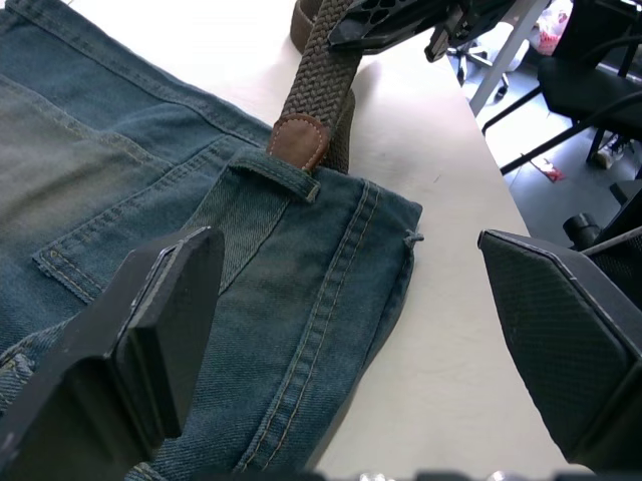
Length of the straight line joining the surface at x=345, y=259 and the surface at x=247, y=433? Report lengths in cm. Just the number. 10.7
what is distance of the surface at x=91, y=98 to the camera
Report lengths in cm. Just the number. 29.6
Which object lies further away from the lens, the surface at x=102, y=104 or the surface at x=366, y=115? surface at x=366, y=115
